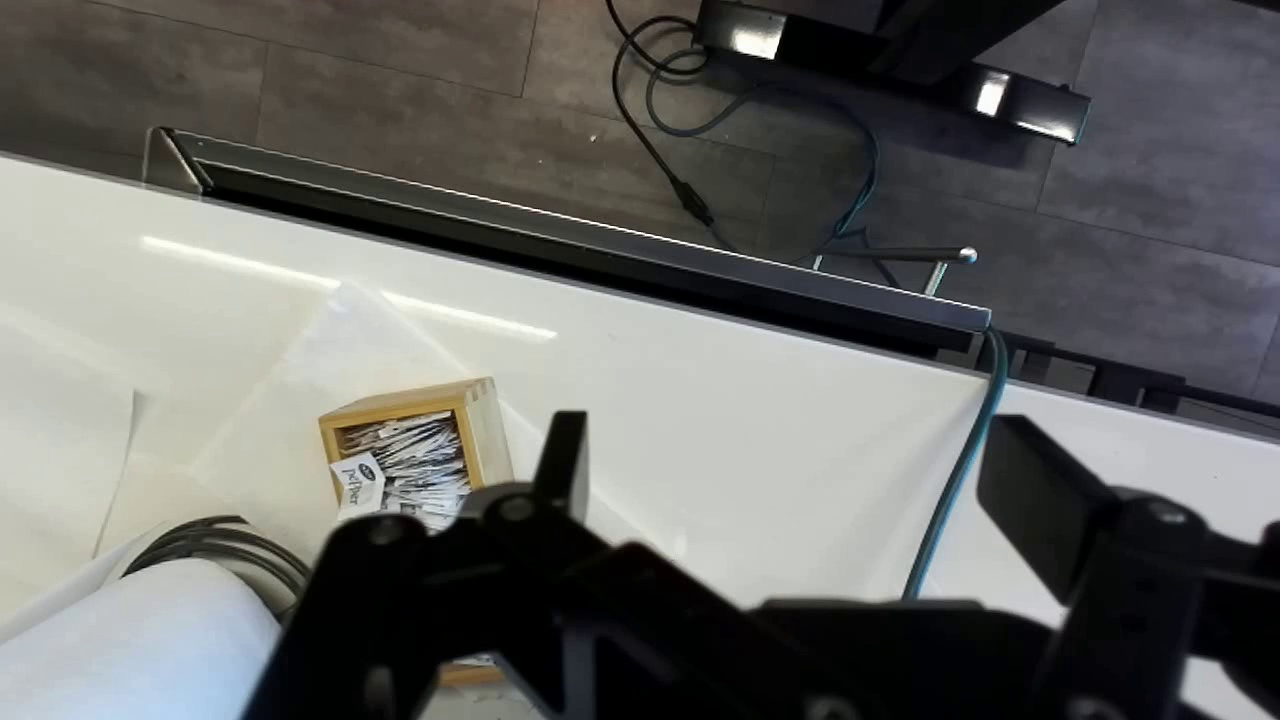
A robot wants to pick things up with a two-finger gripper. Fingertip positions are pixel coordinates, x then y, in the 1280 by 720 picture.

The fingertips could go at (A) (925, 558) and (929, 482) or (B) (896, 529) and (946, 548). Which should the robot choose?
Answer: B

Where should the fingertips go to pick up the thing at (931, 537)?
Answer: [[903, 520], [948, 532]]

